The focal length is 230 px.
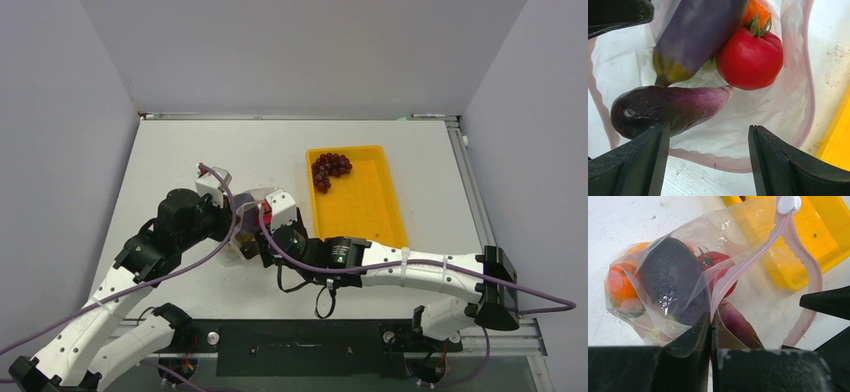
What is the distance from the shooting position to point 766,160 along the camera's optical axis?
0.345 feet

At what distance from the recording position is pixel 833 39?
0.365 metres

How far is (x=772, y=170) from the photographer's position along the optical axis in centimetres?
9.4

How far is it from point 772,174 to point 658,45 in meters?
0.157

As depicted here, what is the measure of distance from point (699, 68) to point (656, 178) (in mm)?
132

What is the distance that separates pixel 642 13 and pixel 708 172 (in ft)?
0.834

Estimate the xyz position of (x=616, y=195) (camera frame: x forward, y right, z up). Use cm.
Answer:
(6.9, -3.2, -3.0)

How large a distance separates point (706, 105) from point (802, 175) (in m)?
0.165

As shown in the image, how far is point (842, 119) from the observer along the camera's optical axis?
282 millimetres

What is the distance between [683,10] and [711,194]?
0.821 ft

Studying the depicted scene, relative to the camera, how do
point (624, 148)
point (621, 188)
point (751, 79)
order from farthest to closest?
point (751, 79)
point (624, 148)
point (621, 188)

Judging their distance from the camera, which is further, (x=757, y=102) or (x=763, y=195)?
(x=757, y=102)

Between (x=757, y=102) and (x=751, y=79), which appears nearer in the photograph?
(x=751, y=79)

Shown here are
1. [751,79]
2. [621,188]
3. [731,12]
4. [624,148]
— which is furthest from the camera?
[751,79]

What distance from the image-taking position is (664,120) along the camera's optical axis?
17.4 centimetres

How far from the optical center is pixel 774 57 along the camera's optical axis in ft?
0.813

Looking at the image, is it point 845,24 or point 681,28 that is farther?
point 845,24

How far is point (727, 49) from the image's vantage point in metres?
0.245

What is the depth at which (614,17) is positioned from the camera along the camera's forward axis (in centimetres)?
12.7

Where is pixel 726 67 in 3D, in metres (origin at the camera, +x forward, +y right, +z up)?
(0.253, 0.008, 0.034)

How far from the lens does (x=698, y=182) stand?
1.081ft

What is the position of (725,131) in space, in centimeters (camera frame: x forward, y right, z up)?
(34.3, 0.9, -5.0)

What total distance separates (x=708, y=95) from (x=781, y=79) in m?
0.152
